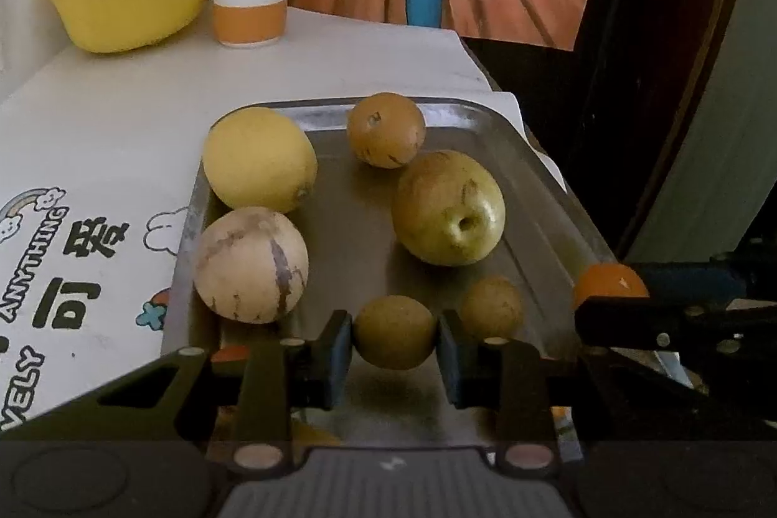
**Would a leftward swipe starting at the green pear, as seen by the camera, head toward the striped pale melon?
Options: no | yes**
yes

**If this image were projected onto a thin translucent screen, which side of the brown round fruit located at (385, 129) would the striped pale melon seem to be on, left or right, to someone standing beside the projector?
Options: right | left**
left

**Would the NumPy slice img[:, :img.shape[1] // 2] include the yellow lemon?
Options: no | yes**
yes

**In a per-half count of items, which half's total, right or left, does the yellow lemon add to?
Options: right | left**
left

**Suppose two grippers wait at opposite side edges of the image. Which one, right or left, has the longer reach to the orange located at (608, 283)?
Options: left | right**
left

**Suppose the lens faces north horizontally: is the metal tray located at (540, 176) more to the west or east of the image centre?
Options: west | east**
east

